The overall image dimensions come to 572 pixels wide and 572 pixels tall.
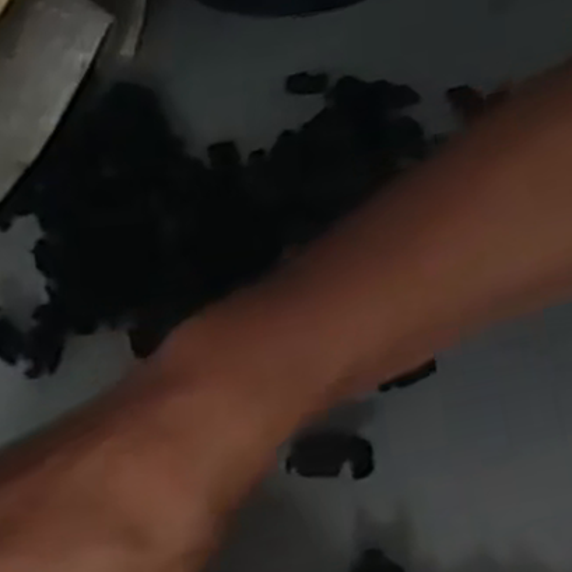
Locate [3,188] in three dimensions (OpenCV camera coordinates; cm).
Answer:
(-12.5, -4.4, 47.3)

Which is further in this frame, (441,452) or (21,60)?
(21,60)

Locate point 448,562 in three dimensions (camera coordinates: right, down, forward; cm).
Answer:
(5.3, 9.0, 36.2)

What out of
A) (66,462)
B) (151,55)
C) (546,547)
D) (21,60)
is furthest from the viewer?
(151,55)

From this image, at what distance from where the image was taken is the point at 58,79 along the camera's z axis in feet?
1.549

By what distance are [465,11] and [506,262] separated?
0.274 m

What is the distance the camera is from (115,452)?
0.950ft

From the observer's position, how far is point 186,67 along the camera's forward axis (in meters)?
0.530

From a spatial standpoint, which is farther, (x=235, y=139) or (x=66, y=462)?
(x=235, y=139)

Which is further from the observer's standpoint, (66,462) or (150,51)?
(150,51)

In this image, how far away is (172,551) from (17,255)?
20.7cm

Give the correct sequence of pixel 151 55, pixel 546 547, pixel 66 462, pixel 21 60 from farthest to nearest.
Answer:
pixel 151 55, pixel 21 60, pixel 546 547, pixel 66 462

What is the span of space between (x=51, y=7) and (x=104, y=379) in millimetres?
169

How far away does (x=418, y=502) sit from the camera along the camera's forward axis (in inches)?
14.98

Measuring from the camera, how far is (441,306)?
0.312 meters

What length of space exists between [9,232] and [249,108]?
128 millimetres

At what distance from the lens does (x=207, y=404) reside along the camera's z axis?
295mm

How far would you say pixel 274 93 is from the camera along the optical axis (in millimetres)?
517

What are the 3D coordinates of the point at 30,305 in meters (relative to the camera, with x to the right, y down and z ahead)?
(-0.105, 0.008, 0.441)

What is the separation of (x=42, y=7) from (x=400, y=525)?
26.9cm

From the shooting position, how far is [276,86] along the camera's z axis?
520 millimetres

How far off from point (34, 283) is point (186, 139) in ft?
0.336

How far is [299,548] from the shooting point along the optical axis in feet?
1.198
